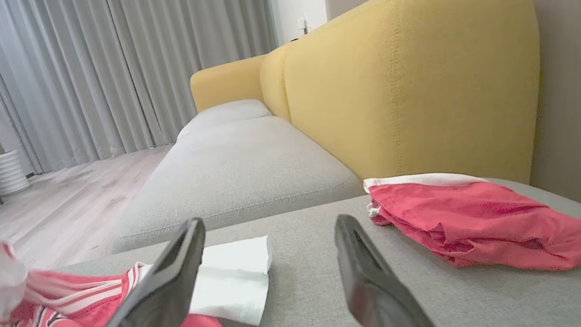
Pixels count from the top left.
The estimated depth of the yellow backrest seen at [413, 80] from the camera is 60.8 centimetres.
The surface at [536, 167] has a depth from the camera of 70.8 centimetres.
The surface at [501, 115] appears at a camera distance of 64.3 centimetres.
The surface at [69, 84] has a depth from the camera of 333.7 centimetres.
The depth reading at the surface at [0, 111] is 318.8 centimetres.
